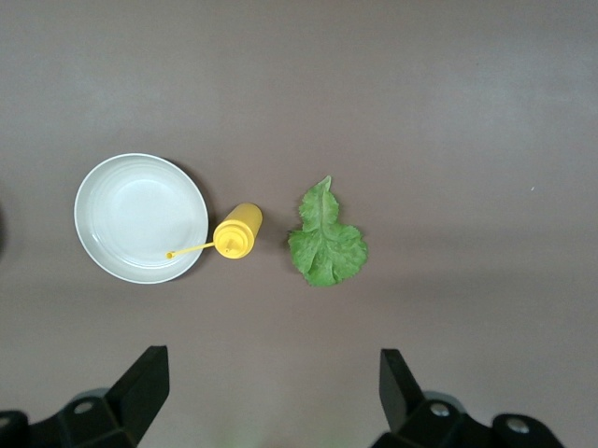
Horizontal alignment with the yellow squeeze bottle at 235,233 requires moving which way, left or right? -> left
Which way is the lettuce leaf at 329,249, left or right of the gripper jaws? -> right
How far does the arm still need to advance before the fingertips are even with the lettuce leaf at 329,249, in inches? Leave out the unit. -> 15.4
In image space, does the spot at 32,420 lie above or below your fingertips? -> below
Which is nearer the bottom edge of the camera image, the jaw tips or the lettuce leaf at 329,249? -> the jaw tips
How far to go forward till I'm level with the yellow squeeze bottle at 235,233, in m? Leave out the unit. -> 0.255
